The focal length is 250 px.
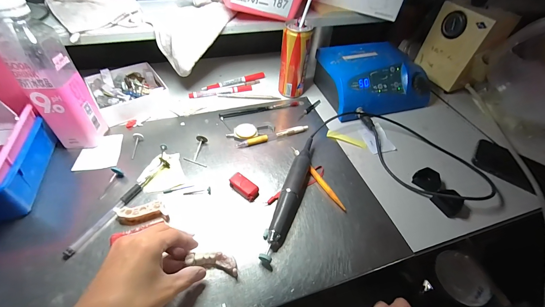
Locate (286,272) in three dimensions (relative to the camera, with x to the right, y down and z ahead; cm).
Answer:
(1.7, 14.8, 30.8)

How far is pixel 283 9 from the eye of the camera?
1.518 feet

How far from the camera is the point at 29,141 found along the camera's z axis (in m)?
0.336

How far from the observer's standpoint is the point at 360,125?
1.648 ft

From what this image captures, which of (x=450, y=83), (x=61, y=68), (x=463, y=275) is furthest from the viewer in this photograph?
(x=450, y=83)

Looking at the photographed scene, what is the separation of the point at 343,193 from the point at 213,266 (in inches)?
8.54

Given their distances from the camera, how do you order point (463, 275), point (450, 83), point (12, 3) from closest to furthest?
point (12, 3) → point (463, 275) → point (450, 83)

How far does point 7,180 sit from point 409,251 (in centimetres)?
51.5

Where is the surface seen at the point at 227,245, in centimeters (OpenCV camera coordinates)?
(-6.0, 12.1, 32.6)

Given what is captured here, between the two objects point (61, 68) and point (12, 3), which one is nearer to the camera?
point (12, 3)

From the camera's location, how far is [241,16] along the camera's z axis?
1.575 feet

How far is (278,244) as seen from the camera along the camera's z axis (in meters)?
0.326

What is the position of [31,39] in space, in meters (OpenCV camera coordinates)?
(-0.296, -0.140, 0.304)

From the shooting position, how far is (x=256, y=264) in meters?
0.312

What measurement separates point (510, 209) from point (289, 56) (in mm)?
464

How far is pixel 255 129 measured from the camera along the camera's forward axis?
18.14 inches

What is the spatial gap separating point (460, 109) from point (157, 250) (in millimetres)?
682

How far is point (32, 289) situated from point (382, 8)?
0.702 m

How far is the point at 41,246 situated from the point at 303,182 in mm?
353

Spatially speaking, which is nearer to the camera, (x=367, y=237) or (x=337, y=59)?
(x=367, y=237)

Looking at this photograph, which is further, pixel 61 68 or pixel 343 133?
pixel 343 133

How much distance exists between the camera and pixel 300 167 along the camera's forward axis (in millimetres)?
388

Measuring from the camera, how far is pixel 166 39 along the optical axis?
1.433 feet
